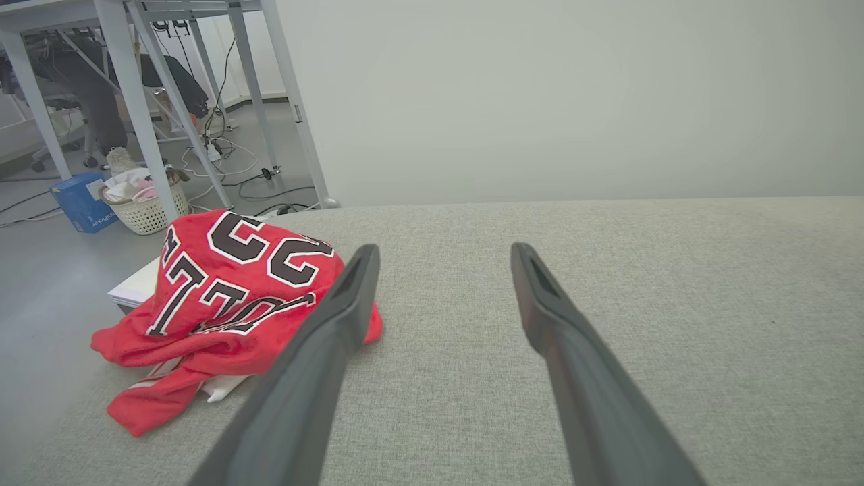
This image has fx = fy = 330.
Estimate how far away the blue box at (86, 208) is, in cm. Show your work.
Real span ~ 21.9 cm
Endpoints: (72, 177), (97, 231)
Apparent span = sqrt((97 - 72)**2 + (231 - 177)**2) = 60 px
Distance from the camera = focal length * real span / apparent span = 330 * 21.9 / 60 = 120.4 cm
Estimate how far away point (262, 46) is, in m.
2.554
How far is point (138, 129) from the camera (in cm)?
85.3
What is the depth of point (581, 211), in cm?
42.8
